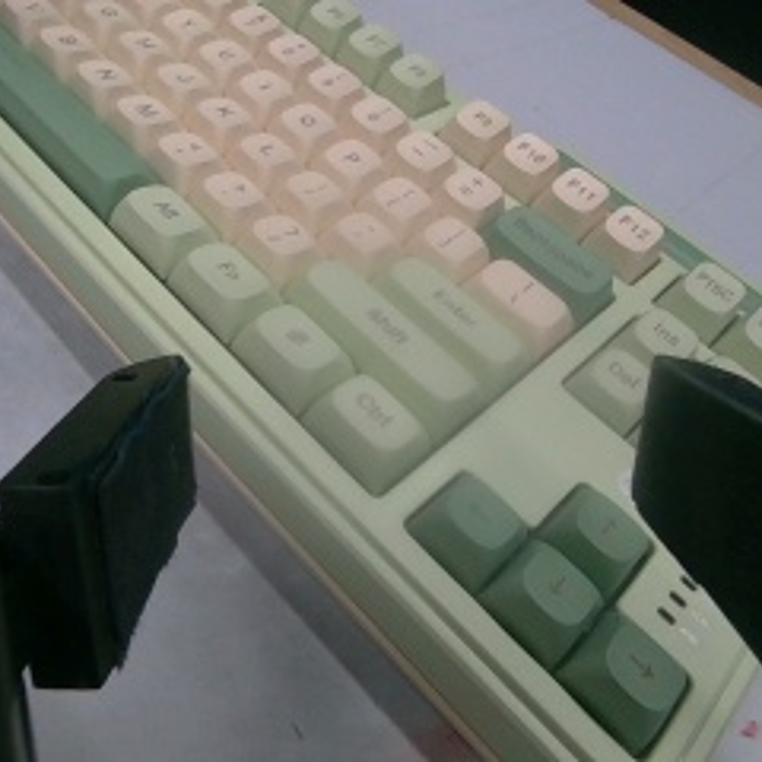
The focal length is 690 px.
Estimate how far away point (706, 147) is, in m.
0.332
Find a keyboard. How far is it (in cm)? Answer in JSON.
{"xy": [303, 220], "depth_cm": 17.6}
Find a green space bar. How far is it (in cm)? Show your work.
Position in the image: (87, 153)
Endpoints: (1, 114), (46, 69)
Size in the image = sqrt((46 - 1)**2 + (114 - 69)**2) = 64 px
Physical size ~ 1.7 cm
Depth = focal length * physical size / size in the image = 690 * 1.7 / 64 = 18.3 cm
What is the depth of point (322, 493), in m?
0.137
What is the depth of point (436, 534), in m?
0.132
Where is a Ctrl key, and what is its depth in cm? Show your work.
Position in the image: (360, 420)
Endpoints: (331, 393), (407, 469)
Size in the image = sqrt((407 - 331)**2 + (469 - 393)**2) = 107 px
Physical size ~ 2.2 cm
Depth = focal length * physical size / size in the image = 690 * 2.2 / 107 = 14.2 cm
